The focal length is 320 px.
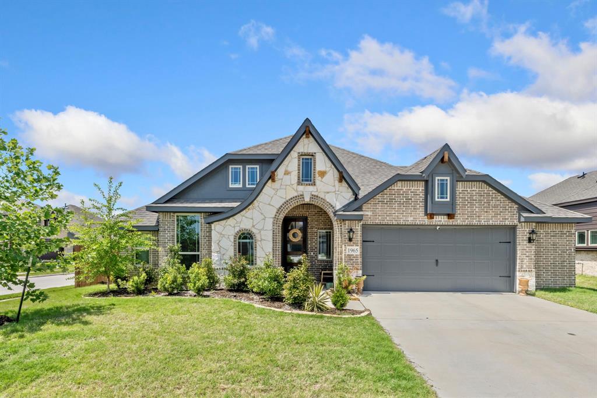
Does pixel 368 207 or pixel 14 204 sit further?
pixel 368 207

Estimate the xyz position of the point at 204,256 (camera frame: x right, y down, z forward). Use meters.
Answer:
(-3.94, 2.42, 13.30)

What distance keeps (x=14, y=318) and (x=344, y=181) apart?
1094 centimetres

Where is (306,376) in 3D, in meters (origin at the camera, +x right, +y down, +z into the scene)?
(0.13, 2.77, 4.96)

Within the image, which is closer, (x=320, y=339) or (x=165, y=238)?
(x=320, y=339)

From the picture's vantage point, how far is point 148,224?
13.8 metres

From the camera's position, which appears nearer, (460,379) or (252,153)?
(460,379)

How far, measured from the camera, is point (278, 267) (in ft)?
35.3

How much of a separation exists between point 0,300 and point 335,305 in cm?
1229

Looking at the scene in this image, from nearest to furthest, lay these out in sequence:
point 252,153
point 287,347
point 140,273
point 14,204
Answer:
1. point 287,347
2. point 14,204
3. point 140,273
4. point 252,153

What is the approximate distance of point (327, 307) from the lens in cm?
875

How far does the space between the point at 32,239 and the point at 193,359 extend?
5.54 m

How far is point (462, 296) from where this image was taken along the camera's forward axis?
11500mm

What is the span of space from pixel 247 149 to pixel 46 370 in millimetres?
11532

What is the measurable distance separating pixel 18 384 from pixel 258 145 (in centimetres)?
1220

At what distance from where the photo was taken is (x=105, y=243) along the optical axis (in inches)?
423

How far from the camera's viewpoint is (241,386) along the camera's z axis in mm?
4641

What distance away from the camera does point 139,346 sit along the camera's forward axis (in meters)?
5.98

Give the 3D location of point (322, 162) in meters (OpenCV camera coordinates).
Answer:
(0.96, -1.46, 12.85)

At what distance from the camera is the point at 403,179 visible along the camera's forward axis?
12.1m

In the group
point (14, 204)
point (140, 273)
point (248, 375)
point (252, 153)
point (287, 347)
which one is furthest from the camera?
point (252, 153)

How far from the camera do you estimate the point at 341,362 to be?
5441 millimetres

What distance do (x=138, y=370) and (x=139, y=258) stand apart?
31.5 ft
